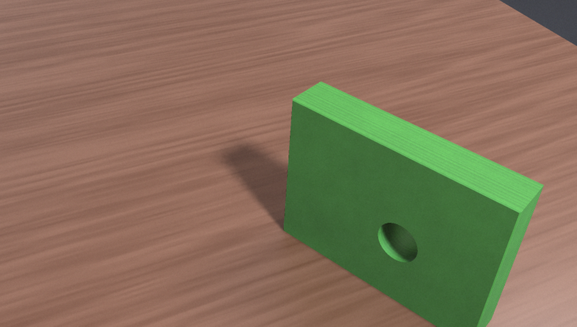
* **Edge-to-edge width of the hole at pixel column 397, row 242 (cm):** 2.0 cm
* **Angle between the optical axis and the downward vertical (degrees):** 52 degrees
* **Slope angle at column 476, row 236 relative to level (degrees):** 90 degrees
